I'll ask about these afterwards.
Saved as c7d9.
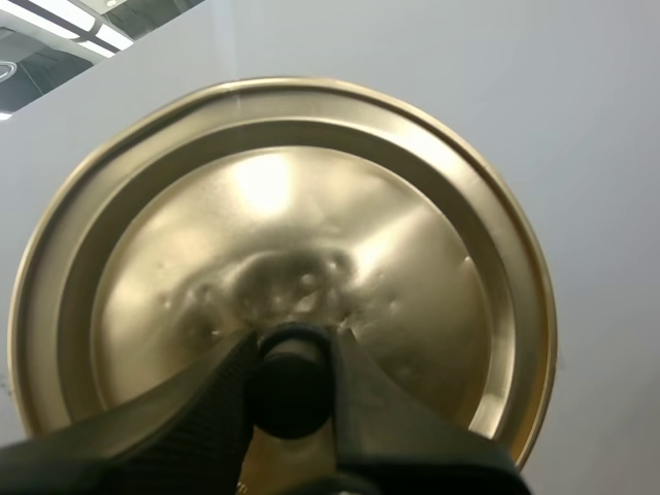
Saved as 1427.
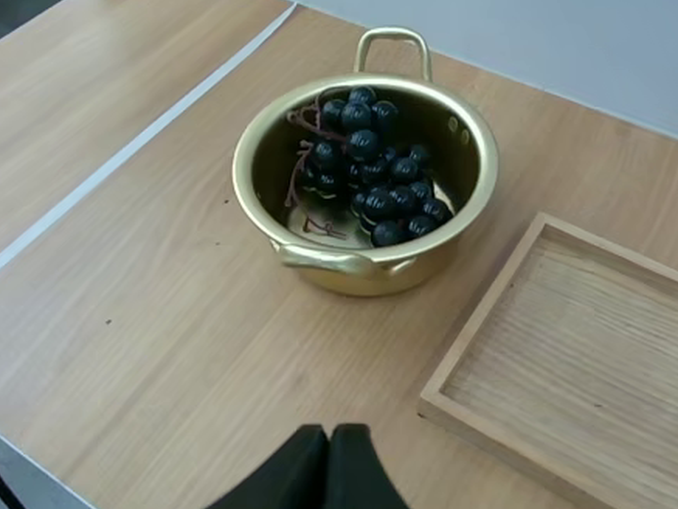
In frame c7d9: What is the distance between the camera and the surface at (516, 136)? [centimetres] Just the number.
30.9
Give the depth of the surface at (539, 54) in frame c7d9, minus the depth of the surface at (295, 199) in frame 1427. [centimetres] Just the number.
-13.8
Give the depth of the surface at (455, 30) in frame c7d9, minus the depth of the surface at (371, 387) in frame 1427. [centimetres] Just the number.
-5.9
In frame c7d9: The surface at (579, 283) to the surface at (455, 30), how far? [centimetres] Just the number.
22.5
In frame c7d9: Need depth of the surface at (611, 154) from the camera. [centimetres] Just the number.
33.1
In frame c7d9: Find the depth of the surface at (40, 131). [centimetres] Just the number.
29.0
